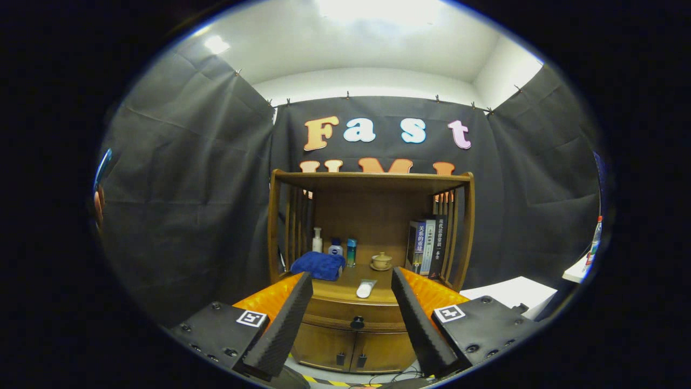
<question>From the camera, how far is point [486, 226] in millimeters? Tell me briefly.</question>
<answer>Around 1135 millimetres.</answer>
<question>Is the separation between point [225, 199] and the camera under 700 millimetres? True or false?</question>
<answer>false</answer>
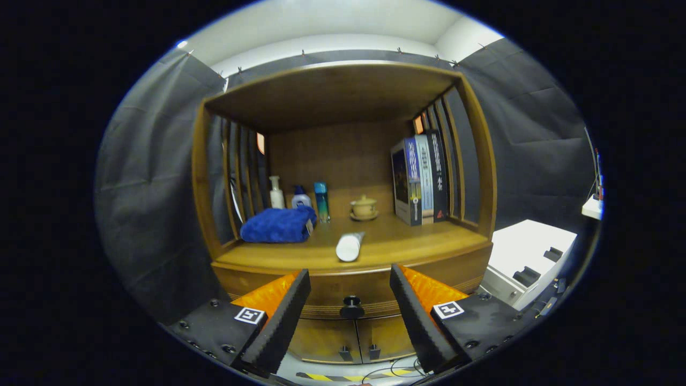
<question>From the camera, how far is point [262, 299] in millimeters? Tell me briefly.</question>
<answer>Around 87 millimetres.</answer>
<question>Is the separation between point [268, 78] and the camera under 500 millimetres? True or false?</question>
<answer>true</answer>
